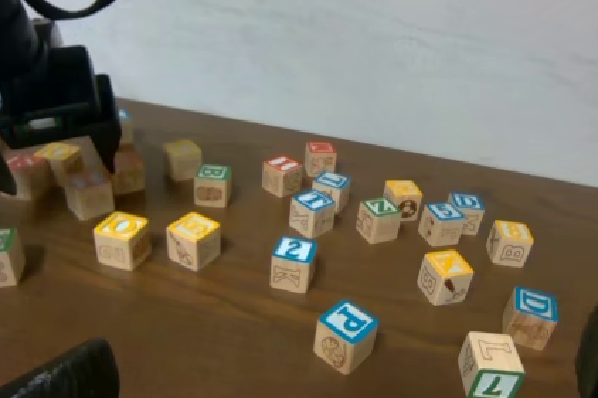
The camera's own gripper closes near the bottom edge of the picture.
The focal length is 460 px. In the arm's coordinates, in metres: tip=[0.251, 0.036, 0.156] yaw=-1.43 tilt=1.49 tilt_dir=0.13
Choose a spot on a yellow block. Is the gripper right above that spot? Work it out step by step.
Yellow block: pixel (119, 227)
Going straight down, the gripper lands: below the picture
Offset right in the picture: about -0.159 m
Offset up in the picture: about 0.229 m
Picture right, in the arm's axes = (cos(yaw), sin(yaw)) = (cos(-1.43), sin(-1.43)) = (0.140, -0.990)
Picture up, in the arm's axes = (-sin(yaw), cos(yaw)) = (0.990, 0.140)
Move = offset right * picture right + offset up * picture up = -0.159 * (0.140, -0.990) + 0.229 * (0.990, 0.140) = (0.204, 0.189) m
New position = tip + move = (0.251, 0.036) + (0.204, 0.189) = (0.455, 0.225) m
Length of the move = sqrt(0.204^2 + 0.189^2) = 0.278 m
Lined up (within 0.02 m)? 0.278 >= 0.02, so no
